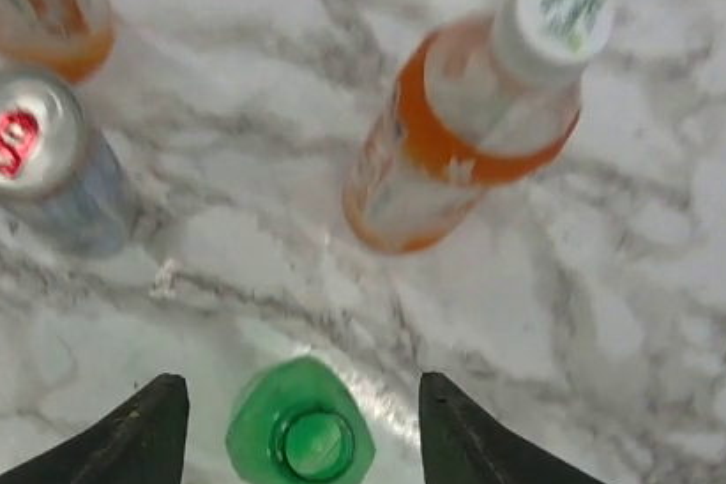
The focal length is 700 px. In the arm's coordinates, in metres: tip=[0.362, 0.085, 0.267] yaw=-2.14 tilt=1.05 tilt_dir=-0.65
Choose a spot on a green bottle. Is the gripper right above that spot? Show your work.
Green bottle: at (299, 438)
Spot straight below the gripper: (271, 401)
Gap right in the image ~ 0.009 m
Gap up in the image ~ -0.013 m
Image right, in the arm's axes = (cos(yaw), sin(yaw)) = (cos(-2.14), sin(-2.14)) = (-0.539, -0.842)
Image up, in the arm's axes = (-sin(yaw), cos(yaw)) = (0.842, -0.539)
Move = gap right * image right + gap up * image up = 0.009 * (-0.539, -0.842) + (-0.013) * (0.842, -0.539) = (-0.016, -0.001) m
New position = tip + move = (0.362, 0.085) + (-0.016, -0.001) = (0.346, 0.084) m
Length of the move = sqrt((-0.016)**2 + (-0.001)**2) = 0.016 m
Lined up (within 0.02 m)? 0.016 < 0.02, so yes
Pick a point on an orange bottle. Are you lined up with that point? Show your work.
Orange bottle: at (484, 108)
Spot straight below the gripper: (271, 401)
Gap right in the image ~ 0.065 m
Gap up in the image ~ 0.090 m
Image right, in the arm's axes = (cos(yaw), sin(yaw)) = (cos(-2.14), sin(-2.14)) = (-0.539, -0.842)
Image up, in the arm's axes = (-sin(yaw), cos(yaw)) = (0.842, -0.539)
Move = gap right * image right + gap up * image up = 0.065 * (-0.539, -0.842) + 0.090 * (0.842, -0.539) = (0.041, -0.103) m
New position = tip + move = (0.362, 0.085) + (0.041, -0.103) = (0.403, -0.018) m
Length of the move = sqrt(0.041**2 + (-0.103)**2) = 0.111 m
Lined up (within 0.02 m)? 0.111 >= 0.02, so no
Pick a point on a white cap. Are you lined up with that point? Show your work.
White cap: at (550, 29)
Spot straight below the gripper: (271, 401)
Gap right in the image ~ 0.070 m
Gap up in the image ~ 0.097 m
Image right, in the arm's axes = (cos(yaw), sin(yaw)) = (cos(-2.14), sin(-2.14)) = (-0.539, -0.842)
Image up, in the arm's axes = (-sin(yaw), cos(yaw)) = (0.842, -0.539)
Move = gap right * image right + gap up * image up = 0.070 * (-0.539, -0.842) + 0.097 * (0.842, -0.539) = (0.044, -0.111) m
New position = tip + move = (0.362, 0.085) + (0.044, -0.111) = (0.406, -0.026) m
Length of the move = sqrt(0.044**2 + (-0.111)**2) = 0.119 m
Lined up (within 0.02 m)? 0.119 >= 0.02, so no
